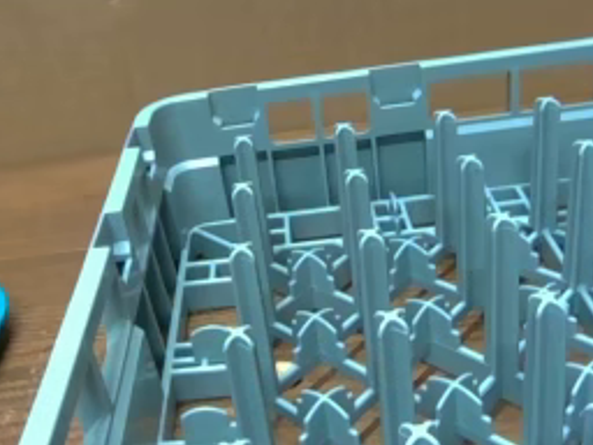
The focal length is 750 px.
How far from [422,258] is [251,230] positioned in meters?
0.093

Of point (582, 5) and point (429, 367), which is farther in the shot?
point (582, 5)

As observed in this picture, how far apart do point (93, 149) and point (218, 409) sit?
356mm

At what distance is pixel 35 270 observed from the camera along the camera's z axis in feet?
1.604

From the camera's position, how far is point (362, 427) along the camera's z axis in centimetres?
33.6

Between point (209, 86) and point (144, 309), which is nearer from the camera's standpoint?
point (144, 309)

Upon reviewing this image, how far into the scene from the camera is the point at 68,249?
0.508 meters

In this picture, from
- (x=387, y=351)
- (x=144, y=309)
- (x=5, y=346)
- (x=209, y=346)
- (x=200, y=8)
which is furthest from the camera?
(x=200, y=8)

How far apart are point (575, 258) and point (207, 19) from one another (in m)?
0.338

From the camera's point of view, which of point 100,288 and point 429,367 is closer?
point 100,288

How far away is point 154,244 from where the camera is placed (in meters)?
0.385

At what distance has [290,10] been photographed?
57.8 cm

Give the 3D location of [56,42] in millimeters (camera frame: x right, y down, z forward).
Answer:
(-194, -145, 586)

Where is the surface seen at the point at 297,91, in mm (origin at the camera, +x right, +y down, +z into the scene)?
(0, -77, 435)

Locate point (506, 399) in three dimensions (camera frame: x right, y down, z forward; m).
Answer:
(0.092, 0.078, 0.349)

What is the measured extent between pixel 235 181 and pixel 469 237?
0.483 ft

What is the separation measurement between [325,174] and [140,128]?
12.0 centimetres

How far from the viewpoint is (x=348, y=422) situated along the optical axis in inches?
12.03

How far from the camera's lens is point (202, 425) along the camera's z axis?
0.343 m

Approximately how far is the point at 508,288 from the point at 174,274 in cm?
18.4

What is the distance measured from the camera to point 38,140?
2.067ft

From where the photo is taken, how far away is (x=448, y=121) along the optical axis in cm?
43.1

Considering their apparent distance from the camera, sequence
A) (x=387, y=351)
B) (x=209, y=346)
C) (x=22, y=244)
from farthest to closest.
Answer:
(x=22, y=244) → (x=209, y=346) → (x=387, y=351)
